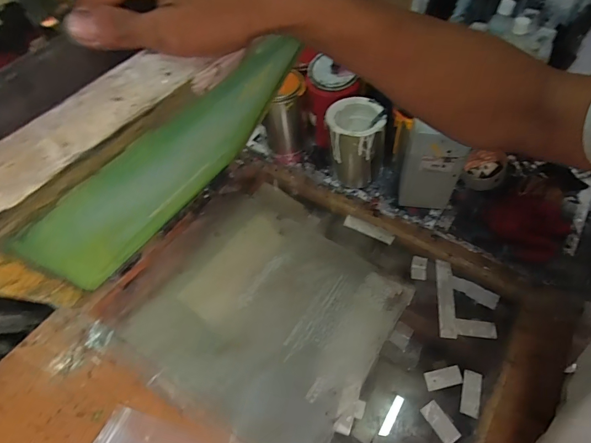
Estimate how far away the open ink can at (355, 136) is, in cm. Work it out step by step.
Endpoints: (355, 96), (355, 188)
Actual size ≈ 18.9 cm
Apparent size = 188 - 96 = 92 px
Focal length ≈ 360 px
Distance from the camera = focal length * actual size / apparent size = 360 * 18.9 / 92 = 74.0 cm
